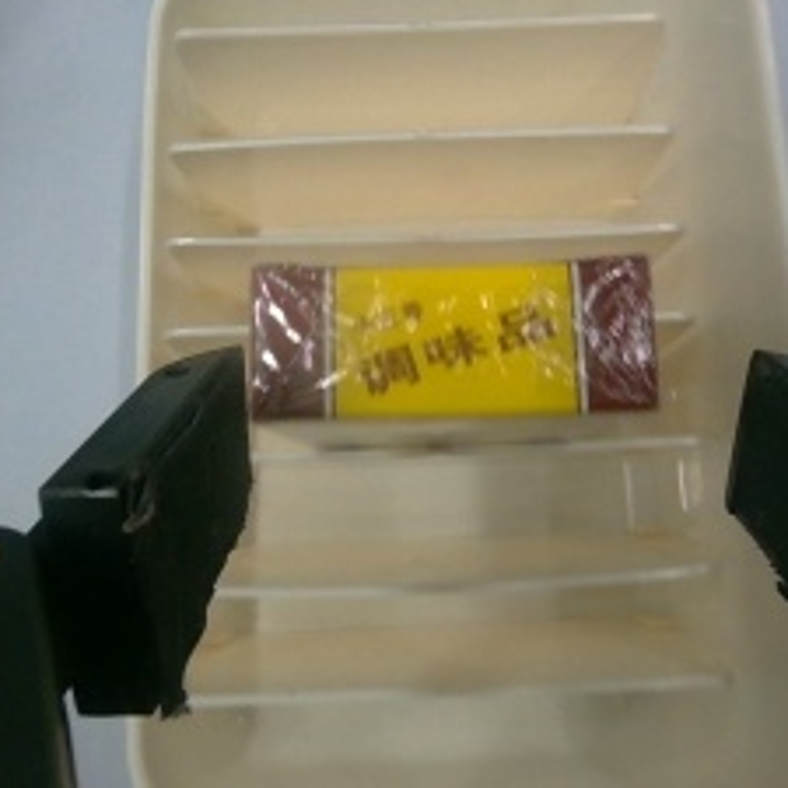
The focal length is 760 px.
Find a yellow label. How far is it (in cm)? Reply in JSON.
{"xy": [457, 337], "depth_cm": 10.9}
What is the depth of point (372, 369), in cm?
10.8
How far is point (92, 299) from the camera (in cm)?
24.3
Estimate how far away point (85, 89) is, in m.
0.256
